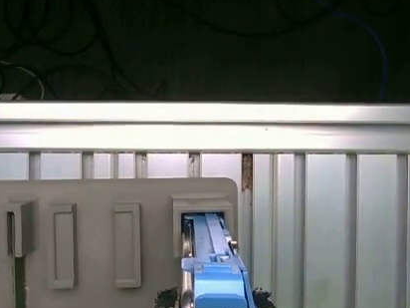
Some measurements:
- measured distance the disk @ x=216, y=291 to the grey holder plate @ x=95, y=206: 17.0 cm
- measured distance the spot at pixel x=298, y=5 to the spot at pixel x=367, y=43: 23.1 cm
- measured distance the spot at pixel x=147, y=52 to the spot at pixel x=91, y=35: 16.9 cm
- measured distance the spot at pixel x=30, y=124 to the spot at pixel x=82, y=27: 90.9 cm
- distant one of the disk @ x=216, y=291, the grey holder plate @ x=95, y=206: The grey holder plate
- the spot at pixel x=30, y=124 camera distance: 28.9 cm
